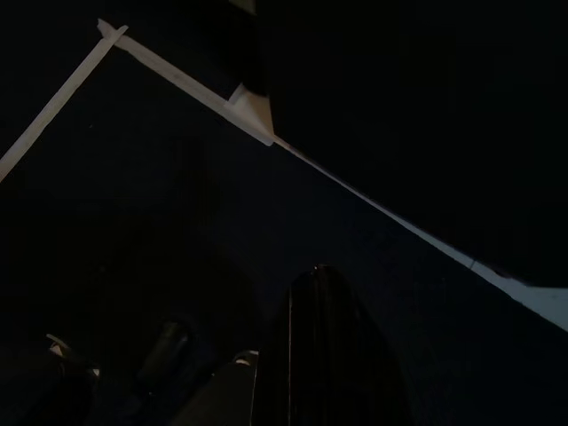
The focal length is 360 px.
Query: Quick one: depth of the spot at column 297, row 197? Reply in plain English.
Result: Somewhere near 490 millimeters.
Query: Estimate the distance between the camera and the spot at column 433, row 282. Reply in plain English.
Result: Around 482 millimeters.
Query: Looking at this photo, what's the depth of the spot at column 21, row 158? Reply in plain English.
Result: That's 512 millimeters.
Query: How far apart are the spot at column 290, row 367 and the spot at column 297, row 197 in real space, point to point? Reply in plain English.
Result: About 421 millimeters.
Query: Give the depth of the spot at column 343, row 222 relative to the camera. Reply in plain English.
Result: The spot at column 343, row 222 sits about 484 millimeters away.
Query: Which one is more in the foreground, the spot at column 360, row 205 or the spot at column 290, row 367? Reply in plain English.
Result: The closer one is the spot at column 290, row 367.
